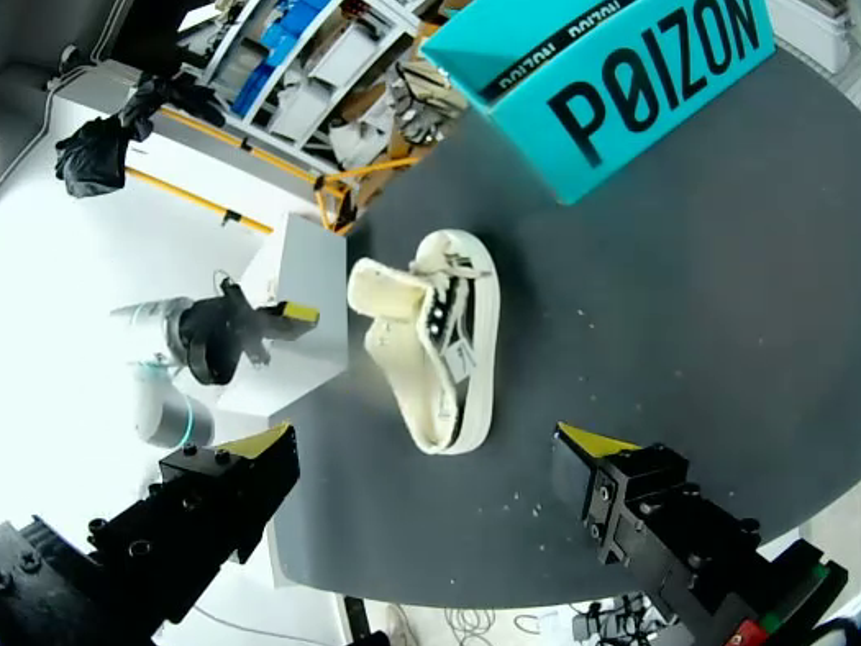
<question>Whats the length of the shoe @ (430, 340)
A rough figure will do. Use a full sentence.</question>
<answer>The span of the shoe @ (430, 340) along its longest direction is 21 cm.</answer>
